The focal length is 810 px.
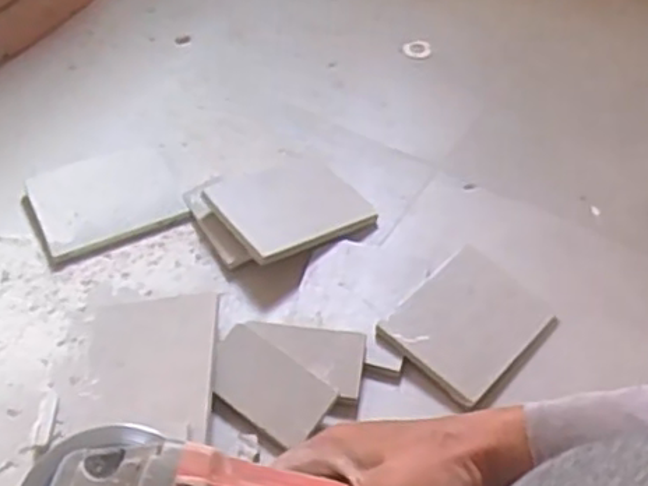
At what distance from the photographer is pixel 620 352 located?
623 mm

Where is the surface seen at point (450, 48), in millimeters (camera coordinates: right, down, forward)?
(134, -207, 855)

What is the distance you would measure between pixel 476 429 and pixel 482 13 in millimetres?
635

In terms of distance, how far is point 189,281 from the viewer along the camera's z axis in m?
0.649

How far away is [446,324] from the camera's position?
2.013 feet

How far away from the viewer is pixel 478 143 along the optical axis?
76.6 cm

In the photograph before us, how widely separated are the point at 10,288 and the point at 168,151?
0.187m

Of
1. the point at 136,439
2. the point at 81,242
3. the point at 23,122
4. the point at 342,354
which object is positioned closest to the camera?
the point at 136,439

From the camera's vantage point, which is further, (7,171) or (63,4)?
(63,4)

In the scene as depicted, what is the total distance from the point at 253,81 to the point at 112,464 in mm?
476

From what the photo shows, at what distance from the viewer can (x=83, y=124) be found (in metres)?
0.756

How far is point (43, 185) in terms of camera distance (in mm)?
697

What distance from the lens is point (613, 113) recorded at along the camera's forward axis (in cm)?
79.8

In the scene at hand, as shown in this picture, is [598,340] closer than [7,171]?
Yes

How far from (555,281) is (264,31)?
1.318ft

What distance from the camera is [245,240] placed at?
64.3 centimetres

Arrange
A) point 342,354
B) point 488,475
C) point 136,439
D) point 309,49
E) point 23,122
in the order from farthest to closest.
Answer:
1. point 309,49
2. point 23,122
3. point 342,354
4. point 136,439
5. point 488,475

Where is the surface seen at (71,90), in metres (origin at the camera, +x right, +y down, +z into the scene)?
(-0.243, -0.148, 0.785)

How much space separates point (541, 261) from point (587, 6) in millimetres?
390

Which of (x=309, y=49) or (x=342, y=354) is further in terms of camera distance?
(x=309, y=49)

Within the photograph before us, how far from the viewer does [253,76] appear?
0.789 meters

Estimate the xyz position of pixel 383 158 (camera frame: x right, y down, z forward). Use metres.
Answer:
(0.054, -0.077, 0.735)

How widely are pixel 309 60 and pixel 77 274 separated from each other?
323mm
